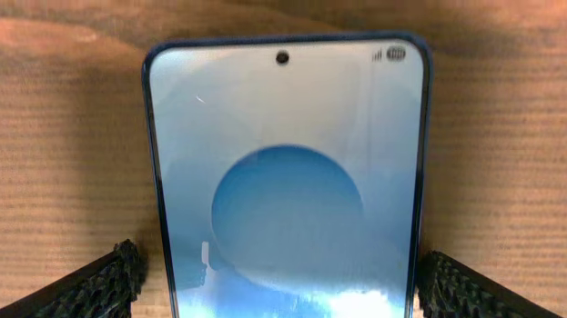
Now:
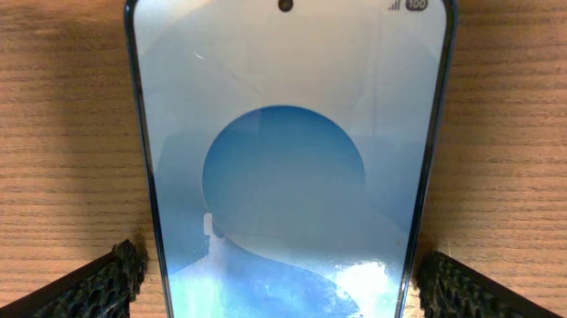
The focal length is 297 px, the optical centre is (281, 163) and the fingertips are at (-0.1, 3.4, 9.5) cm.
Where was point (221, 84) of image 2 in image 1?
[225, 128]
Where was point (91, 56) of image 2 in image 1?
[107, 99]
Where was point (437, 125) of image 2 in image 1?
[424, 156]
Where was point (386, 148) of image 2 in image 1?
[380, 180]
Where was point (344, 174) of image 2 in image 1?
[342, 206]
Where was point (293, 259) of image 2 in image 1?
[296, 288]
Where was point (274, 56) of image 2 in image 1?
[274, 103]
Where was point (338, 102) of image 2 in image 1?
[333, 140]
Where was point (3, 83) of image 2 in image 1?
[24, 119]
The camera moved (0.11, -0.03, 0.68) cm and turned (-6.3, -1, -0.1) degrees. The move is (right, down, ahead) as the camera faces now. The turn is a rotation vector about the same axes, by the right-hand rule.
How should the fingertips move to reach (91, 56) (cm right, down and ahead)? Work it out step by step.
In image 1: (107, 99)
Lens distortion: small
Without the rotation = (107, 99) rotated by (6.3, 1, 0.1) degrees = (109, 64)
Disparity in x = 109 - 91 = 18 px
Pixels from centre = 109 - 281 = -172 px
Depth = (focal length · move right - pixels from centre · move ahead) / disparity = (297 · 0.11 - (-172) · 0.68) / 18 = (32.67 - (-116.96)) / 18 = 149.63 / 18 = 8.3 cm
Right of the camera = (x - centre x) · depth / focal length = (91 - 281) · 8.3 / 297 = -5.3 cm
Down from the camera = (y - centre y) · depth / focal length = (56 - 163) · 8.3 / 297 = -3.0 cm
From the fingertips = (right, down, depth) - fingertips = (-5.3, -3.0, 8.3) - (-0.1, 3.4, 9.5) = (-5.2, -6.4, -1.2) cm
Between the fingers? no
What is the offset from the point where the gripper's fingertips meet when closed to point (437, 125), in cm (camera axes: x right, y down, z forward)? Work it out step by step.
In image 1: (424, 156)
Lens distortion: small
Without the rotation = (424, 156) rotated by (6.3, 1, 0.1) degrees = (432, 123)
Disparity in x = 432 - 437 = -5 px, too small to triangulate
Depth by eye ≈ 8.1 cm
Right of the camera = (x - centre x) · depth / focal length = (437 - 281) · 8.1 / 297 = 4.3 cm
Down from the camera = (y - centre y) · depth / focal length = (125 - 163) · 8.1 / 297 = -1.0 cm
From the fingertips = (right, down, depth) - fingertips = (4.3, -1.0, 8.1) - (-0.1, 3.4, 9.5) = (4.4, -4.4, -1.4) cm
Between the fingers? no
